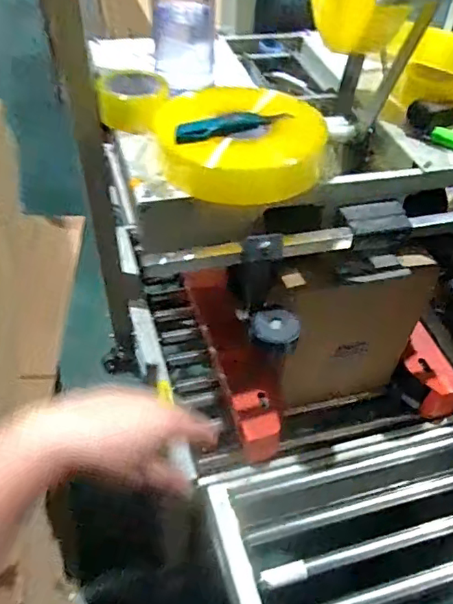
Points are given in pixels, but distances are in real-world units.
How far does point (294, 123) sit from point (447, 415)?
2.085 ft

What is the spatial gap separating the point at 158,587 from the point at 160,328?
0.618m

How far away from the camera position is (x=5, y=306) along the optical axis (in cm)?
72.2

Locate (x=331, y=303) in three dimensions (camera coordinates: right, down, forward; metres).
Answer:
(0.180, 0.006, 0.901)

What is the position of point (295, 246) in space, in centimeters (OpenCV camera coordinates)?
(9.7, -7.3, 75.4)

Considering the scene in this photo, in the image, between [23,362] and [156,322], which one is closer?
[23,362]

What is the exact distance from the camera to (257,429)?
0.895 meters

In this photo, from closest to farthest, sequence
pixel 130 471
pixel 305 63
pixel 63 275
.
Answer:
pixel 130 471 < pixel 63 275 < pixel 305 63

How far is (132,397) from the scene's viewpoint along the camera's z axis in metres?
0.426

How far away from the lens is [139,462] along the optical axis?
37.7 cm

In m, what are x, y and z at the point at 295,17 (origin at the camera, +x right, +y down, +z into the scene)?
(0.146, -0.581, 1.202)

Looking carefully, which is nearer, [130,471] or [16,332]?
[130,471]

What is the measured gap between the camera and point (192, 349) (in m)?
1.144

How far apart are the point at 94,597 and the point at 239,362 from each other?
2.141 ft

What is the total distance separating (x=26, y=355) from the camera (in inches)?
29.84

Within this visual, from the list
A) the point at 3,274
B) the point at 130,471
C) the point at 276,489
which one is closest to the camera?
the point at 130,471

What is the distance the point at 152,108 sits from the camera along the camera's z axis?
2.504ft

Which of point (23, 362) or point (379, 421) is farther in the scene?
point (379, 421)

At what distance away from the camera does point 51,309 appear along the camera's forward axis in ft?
2.610

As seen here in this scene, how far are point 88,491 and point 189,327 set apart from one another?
0.430m

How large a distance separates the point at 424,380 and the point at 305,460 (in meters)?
0.272

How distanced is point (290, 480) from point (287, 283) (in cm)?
37.1

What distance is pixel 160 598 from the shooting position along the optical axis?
116.9cm
